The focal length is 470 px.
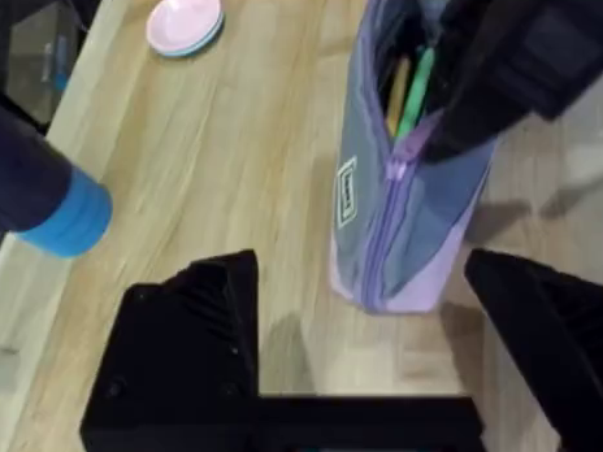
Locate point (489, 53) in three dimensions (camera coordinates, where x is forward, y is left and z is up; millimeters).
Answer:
(170, -64, 59)

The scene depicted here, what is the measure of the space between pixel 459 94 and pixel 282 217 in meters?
0.193

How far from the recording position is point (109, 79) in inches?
18.49

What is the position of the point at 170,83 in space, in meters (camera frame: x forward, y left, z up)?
(0.448, 0.126, 0.137)

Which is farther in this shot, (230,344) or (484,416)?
(484,416)

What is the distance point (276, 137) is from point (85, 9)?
1.905m

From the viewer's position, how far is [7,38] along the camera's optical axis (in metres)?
2.003

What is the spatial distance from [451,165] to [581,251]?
0.115m

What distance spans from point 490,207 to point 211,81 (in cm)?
26.5

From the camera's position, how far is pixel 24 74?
1718mm

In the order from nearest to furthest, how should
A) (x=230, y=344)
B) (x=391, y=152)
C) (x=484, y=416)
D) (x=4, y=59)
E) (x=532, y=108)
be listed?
(x=230, y=344) → (x=532, y=108) → (x=391, y=152) → (x=484, y=416) → (x=4, y=59)

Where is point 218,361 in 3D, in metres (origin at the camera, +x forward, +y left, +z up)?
(0.112, 0.020, -0.032)

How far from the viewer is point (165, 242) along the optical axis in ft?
1.235

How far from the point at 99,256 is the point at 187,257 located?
83 millimetres

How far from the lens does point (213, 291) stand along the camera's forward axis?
0.137 metres

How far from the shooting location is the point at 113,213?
15.74 inches

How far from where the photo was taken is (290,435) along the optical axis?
9.2 centimetres

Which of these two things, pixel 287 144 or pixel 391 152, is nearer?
pixel 391 152

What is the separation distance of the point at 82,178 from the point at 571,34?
33.7 cm

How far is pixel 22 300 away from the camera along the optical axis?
0.383 metres

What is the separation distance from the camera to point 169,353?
0.113m

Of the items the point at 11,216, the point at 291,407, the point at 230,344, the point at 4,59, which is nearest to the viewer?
the point at 291,407

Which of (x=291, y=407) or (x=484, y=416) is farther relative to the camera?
(x=484, y=416)
